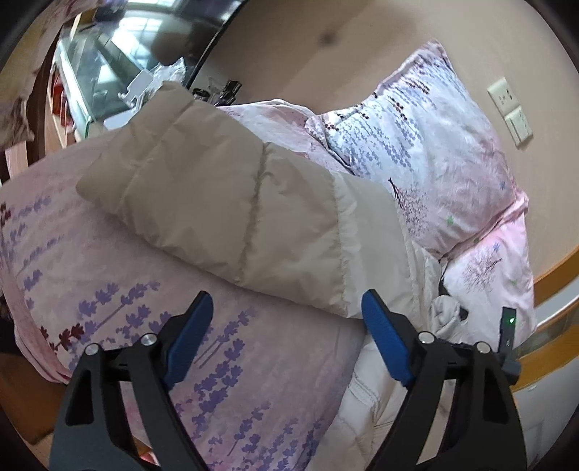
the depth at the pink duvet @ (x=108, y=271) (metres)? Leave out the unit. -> 0.099
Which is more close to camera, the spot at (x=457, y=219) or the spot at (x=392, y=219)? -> spot at (x=392, y=219)
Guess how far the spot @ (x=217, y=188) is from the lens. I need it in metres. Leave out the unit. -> 0.149
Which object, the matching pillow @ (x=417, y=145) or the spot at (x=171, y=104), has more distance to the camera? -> matching pillow @ (x=417, y=145)
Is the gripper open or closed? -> The gripper is open.
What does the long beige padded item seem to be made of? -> Soft padded fabric
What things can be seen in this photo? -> There is a bed with pink floral bedding and pillows, a long beige padded item, a small dark spotted item, wall switches, and black gripper fingers.
